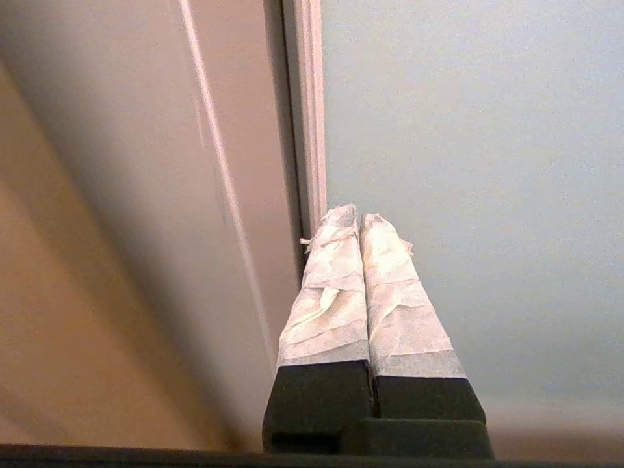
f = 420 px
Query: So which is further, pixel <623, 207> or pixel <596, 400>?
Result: The farther one is pixel <596, 400>.
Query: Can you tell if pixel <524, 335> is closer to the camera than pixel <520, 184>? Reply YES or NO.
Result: NO
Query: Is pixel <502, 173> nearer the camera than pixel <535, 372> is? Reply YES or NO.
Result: YES
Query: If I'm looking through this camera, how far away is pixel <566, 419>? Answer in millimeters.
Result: Close to 752 mm.
